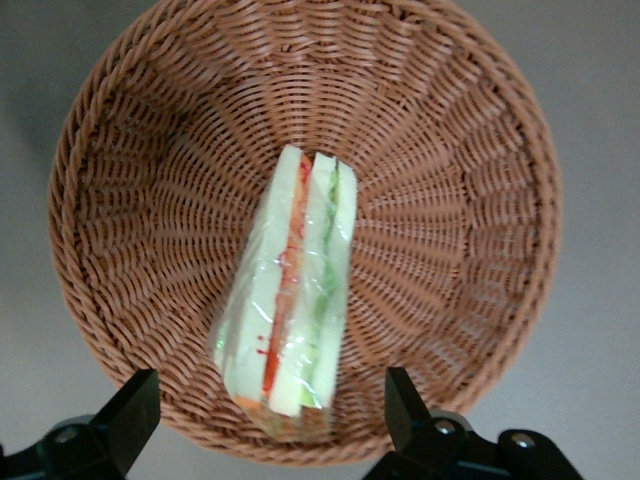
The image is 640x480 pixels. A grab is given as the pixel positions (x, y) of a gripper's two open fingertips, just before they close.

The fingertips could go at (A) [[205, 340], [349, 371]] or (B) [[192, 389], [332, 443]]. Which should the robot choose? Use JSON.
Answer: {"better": "A", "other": "misses"}

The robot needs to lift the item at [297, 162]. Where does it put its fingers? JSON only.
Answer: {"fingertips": [[213, 304], [362, 343]]}

